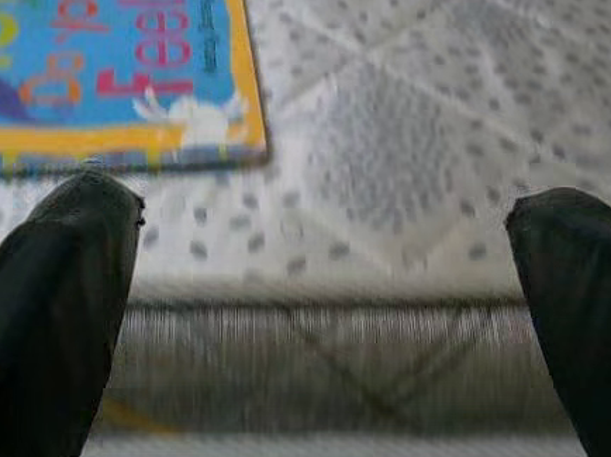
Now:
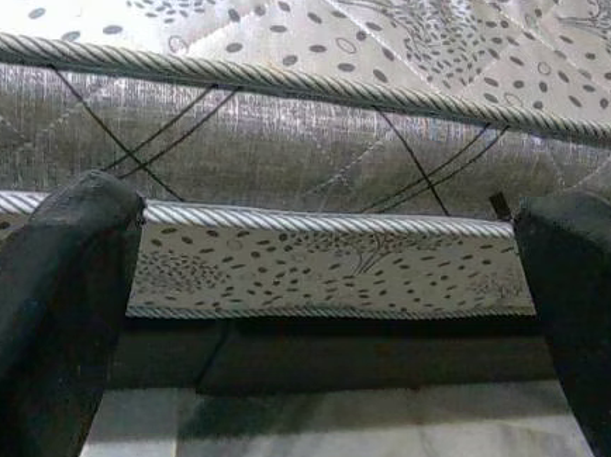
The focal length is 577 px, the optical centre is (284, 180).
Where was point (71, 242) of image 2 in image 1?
on the gripper
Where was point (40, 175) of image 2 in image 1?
[270, 423]
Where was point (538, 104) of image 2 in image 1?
out of view
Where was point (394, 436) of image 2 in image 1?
out of view
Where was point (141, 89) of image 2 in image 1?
[382, 324]
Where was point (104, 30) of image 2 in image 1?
[330, 252]
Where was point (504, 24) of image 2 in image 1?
out of view
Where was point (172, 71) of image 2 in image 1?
[416, 298]
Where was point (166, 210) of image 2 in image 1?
[412, 452]
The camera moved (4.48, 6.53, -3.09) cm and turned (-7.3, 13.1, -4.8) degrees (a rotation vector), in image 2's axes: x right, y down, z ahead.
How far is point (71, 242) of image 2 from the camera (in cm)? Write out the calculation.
Match in image 1: it moves with the camera, so can't triangulate
Depth by eye ≈ 6.9 cm
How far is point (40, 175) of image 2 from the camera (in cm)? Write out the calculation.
Match in image 1: (270, 423)
Lens distortion: small
Without the rotation = (270, 423) rotated by (7.3, -13.1, 4.8) degrees = (121, 340)
Parallax in y = 340 − 175 = 165 px
Pixels from centre = 340 − 180 = 160 px
Depth = (focal length × move down − pixels from centre × move ahead) ÷ parallax = (577 × 6.53 − 160 × (-3.09)) ÷ 165 = (3767.81 − (-494.4)) ÷ 165 = 4262.21 ÷ 165 = 25.8 cm
